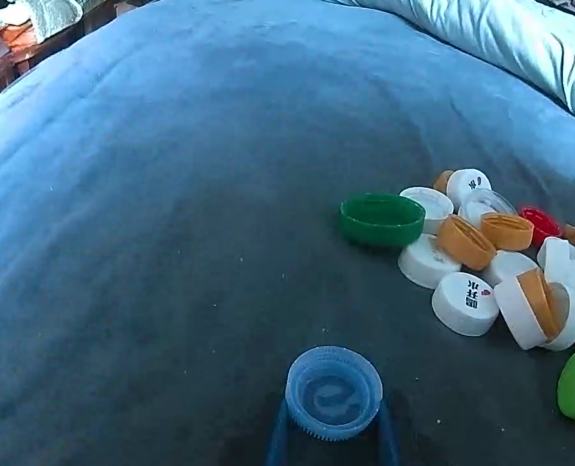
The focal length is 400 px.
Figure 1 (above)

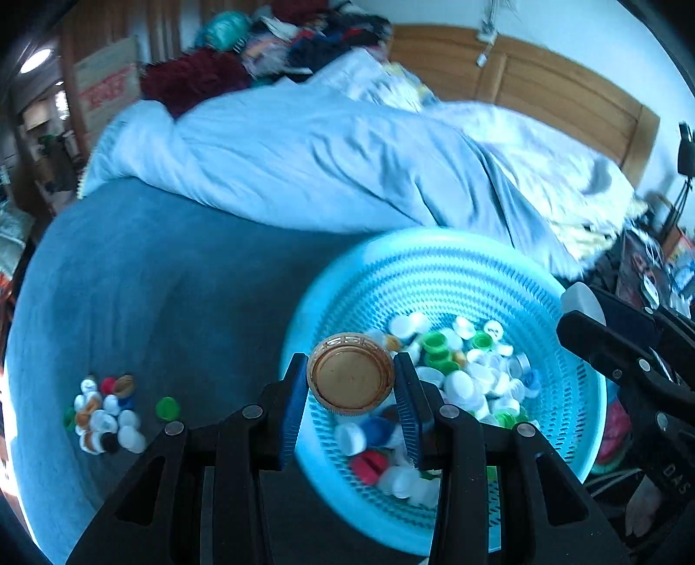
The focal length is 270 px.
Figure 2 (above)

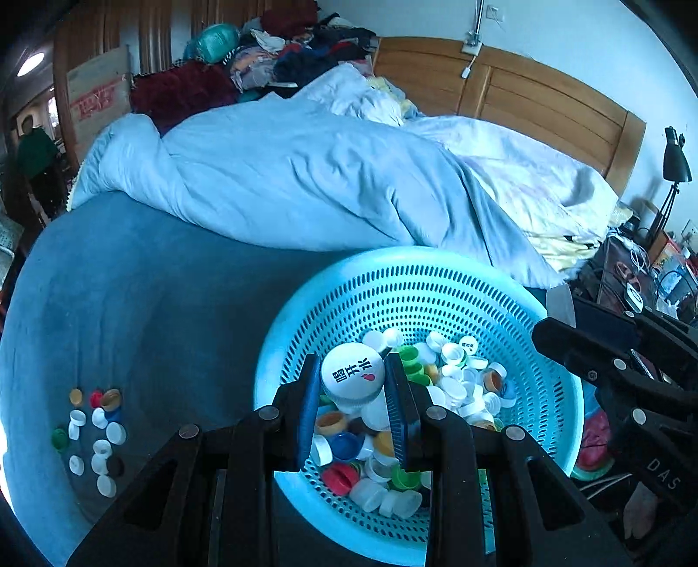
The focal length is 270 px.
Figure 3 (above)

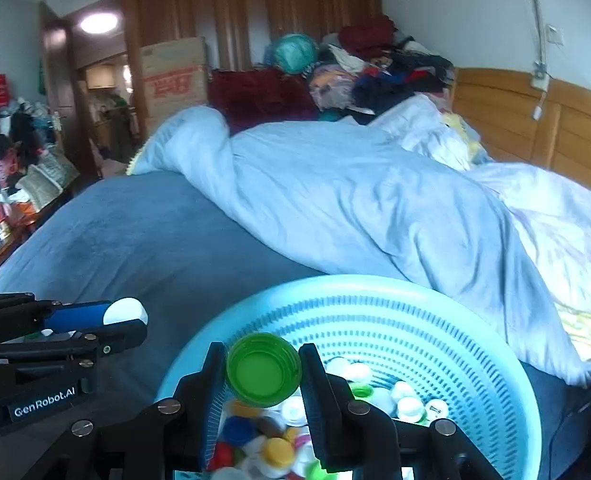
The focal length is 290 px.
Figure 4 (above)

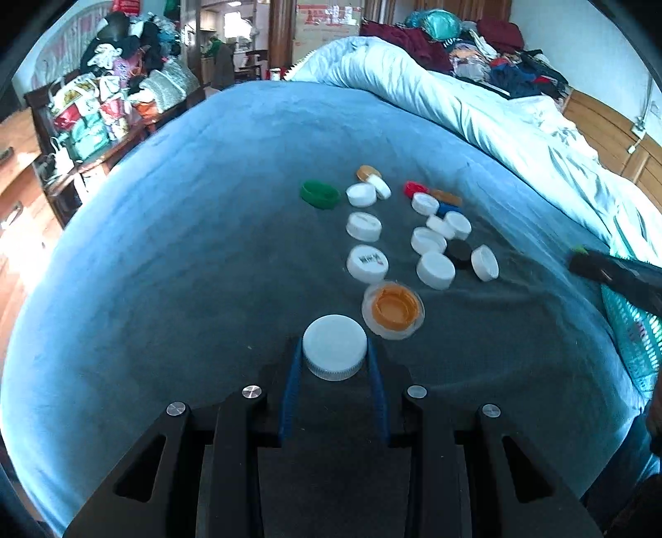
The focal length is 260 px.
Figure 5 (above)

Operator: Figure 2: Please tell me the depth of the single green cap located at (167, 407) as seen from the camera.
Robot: 25.2 cm
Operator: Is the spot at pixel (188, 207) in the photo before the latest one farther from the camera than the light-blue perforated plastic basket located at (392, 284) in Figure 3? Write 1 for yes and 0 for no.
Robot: 1
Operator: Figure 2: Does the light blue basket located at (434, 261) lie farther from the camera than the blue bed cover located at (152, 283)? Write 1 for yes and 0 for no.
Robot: 0
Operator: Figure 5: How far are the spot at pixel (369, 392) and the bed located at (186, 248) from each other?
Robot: 18.2 cm
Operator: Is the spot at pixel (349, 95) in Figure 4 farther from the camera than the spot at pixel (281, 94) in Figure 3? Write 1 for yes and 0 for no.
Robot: 1
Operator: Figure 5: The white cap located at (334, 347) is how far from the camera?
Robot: 11.5 cm
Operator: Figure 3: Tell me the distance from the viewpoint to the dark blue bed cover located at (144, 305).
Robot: 38.1 cm
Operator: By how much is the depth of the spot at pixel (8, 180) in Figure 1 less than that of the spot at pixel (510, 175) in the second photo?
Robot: 24.7 cm
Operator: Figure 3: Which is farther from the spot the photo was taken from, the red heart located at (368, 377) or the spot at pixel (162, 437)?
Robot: the spot at pixel (162, 437)
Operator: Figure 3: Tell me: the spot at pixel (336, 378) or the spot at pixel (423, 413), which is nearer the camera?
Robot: the spot at pixel (423, 413)
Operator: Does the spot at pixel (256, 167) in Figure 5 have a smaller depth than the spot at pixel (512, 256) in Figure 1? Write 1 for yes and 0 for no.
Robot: 0
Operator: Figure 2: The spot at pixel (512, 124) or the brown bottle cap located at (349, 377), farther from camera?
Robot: the spot at pixel (512, 124)
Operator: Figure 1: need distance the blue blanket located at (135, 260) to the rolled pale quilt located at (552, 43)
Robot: 65.3 cm
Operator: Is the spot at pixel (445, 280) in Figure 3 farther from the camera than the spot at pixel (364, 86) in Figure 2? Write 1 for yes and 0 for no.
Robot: 0
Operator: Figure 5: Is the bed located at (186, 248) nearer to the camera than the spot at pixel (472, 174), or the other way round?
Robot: the bed located at (186, 248)
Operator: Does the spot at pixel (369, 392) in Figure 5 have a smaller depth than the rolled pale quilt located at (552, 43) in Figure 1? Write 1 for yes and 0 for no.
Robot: 1
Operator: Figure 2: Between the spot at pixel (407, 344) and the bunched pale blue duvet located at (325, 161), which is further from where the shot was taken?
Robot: the bunched pale blue duvet located at (325, 161)
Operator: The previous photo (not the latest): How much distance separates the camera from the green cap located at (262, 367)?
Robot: 10.5 cm
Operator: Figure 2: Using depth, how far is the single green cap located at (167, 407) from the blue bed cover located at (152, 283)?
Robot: 25.4 cm
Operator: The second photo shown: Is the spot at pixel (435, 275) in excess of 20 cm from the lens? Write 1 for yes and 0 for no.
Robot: 1
